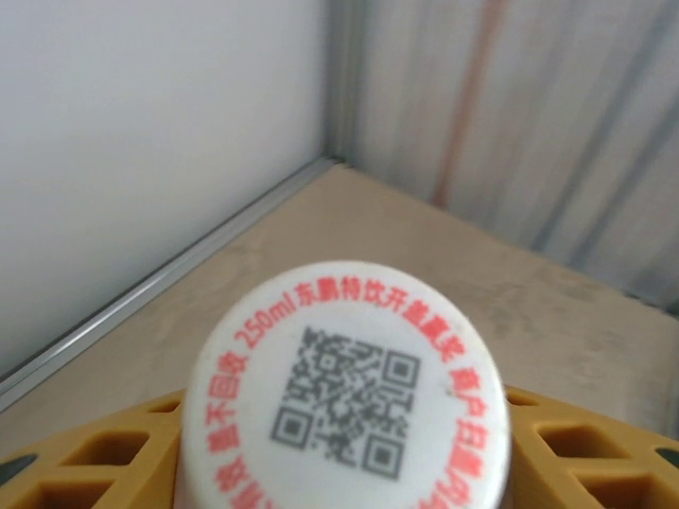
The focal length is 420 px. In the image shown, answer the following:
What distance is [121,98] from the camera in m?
0.561

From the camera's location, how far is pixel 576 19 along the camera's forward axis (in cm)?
58.9

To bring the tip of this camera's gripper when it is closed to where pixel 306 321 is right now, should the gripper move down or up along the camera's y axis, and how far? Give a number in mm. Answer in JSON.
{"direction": "up", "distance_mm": 23}

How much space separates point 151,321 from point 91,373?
10.3 cm

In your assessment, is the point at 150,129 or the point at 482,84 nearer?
the point at 150,129

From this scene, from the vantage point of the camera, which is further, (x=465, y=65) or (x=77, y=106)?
(x=465, y=65)

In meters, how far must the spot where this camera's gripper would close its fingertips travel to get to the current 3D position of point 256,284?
0.602

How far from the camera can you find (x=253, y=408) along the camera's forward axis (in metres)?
0.061

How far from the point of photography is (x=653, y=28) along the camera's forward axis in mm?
548

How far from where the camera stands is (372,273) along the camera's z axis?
0.073 meters

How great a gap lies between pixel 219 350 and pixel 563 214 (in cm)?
82.7

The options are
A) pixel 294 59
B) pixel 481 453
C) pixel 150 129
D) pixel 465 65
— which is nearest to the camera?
pixel 481 453

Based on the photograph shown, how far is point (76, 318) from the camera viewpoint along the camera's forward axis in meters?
0.666

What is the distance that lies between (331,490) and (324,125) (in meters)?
0.981

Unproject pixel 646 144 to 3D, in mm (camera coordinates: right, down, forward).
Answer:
(474, -163, 622)

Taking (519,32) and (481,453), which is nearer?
(481,453)

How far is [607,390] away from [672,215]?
30.9 cm

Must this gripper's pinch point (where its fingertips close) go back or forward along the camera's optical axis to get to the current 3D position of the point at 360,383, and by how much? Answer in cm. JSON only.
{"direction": "back", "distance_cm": 3.1}

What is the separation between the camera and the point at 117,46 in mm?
526

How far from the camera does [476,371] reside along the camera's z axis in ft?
0.214

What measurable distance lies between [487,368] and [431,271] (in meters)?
0.668

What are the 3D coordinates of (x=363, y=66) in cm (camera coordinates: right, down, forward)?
(5.7, -37.5, 83.2)

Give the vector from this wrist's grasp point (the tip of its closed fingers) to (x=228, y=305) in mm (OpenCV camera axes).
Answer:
(-168, 50, 554)

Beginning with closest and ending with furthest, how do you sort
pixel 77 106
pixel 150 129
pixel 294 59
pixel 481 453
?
pixel 481 453
pixel 77 106
pixel 150 129
pixel 294 59

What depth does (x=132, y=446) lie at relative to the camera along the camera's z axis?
0.234ft

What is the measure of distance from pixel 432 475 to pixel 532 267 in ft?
2.497

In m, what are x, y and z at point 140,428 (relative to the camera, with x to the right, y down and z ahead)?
(-0.034, 0.031, 0.071)
